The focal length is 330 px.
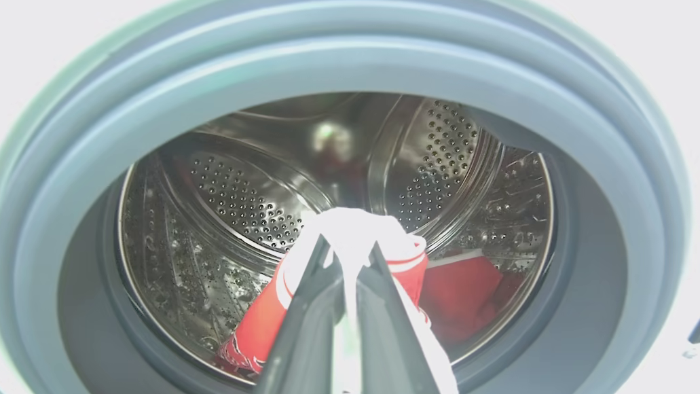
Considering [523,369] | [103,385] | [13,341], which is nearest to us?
[13,341]

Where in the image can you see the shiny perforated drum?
[227,192]

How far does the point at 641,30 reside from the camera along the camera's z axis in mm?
99

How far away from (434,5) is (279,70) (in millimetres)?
50

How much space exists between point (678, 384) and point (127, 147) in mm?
321

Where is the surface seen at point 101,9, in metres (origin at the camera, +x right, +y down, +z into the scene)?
(-0.072, -0.055, 0.095)

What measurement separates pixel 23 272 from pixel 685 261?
0.290m

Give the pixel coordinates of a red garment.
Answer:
(256, 329)

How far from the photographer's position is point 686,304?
0.160m

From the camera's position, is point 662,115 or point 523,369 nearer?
point 662,115

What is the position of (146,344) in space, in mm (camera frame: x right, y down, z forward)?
(-140, 102, 224)

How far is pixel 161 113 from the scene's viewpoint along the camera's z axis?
0.354 ft

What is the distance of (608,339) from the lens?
0.631ft

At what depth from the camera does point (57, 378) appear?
0.516 feet

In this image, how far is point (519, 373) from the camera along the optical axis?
258 millimetres

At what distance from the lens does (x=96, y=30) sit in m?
0.098

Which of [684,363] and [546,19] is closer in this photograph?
[546,19]

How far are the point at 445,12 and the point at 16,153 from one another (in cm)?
15.2

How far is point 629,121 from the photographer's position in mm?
109
